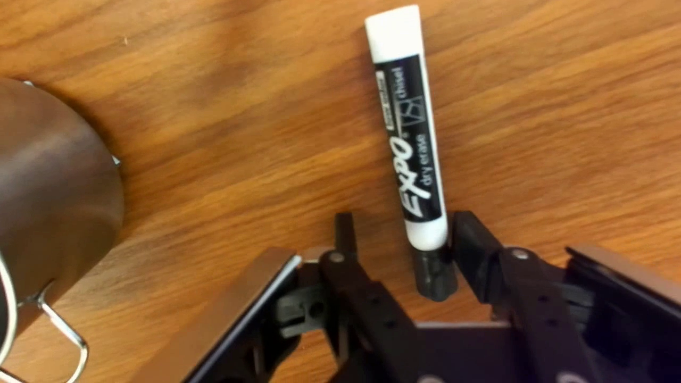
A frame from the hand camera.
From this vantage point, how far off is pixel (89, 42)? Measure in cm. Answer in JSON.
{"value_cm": 14.9}
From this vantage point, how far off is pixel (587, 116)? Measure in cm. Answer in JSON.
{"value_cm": 15.8}
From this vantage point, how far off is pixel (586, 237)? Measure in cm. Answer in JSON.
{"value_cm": 17.9}
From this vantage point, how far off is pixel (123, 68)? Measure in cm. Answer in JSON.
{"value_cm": 15.3}
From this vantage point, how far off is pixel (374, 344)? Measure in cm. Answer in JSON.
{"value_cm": 8.1}
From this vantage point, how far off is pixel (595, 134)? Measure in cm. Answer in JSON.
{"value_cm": 16.1}
